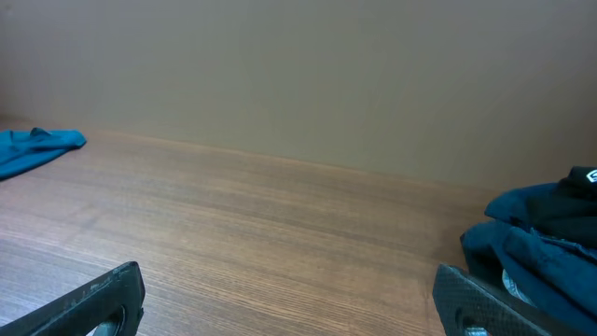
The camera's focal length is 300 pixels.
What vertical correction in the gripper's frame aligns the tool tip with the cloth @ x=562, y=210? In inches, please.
down 3.4 inches
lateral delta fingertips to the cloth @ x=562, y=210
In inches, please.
right 10.1 inches
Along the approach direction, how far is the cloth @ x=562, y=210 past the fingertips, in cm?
17.6 centimeters
